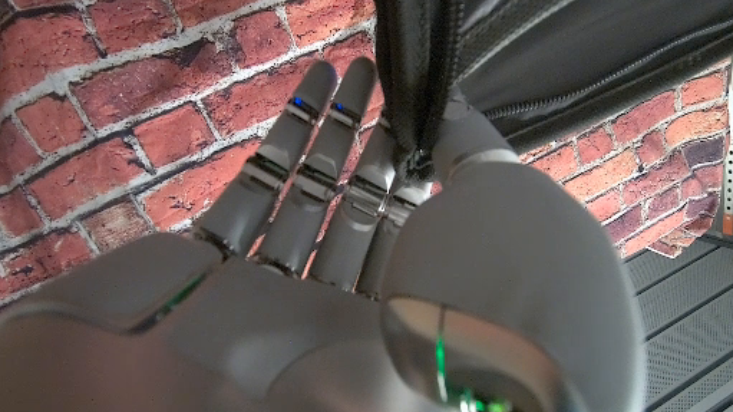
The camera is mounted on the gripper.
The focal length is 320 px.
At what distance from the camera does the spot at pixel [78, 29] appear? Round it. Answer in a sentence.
The spot at pixel [78, 29] appears at a camera distance of 39 centimetres.
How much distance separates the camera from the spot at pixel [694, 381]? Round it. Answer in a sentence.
The camera's distance to the spot at pixel [694, 381] comes out to 119 centimetres.
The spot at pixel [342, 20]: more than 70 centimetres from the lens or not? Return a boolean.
False
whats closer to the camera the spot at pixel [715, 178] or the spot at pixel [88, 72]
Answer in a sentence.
Of the spot at pixel [715, 178] and the spot at pixel [88, 72], the camera is closer to the spot at pixel [88, 72].
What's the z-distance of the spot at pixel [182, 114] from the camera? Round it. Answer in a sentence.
In this image, the depth of the spot at pixel [182, 114] is roughly 44 centimetres.
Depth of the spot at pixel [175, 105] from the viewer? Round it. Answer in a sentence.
Along the camera's viewing axis, the spot at pixel [175, 105] is 44 centimetres out.
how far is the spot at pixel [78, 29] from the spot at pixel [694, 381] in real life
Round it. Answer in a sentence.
In the real scene, the spot at pixel [694, 381] and the spot at pixel [78, 29] are separated by 194 centimetres, point to point.
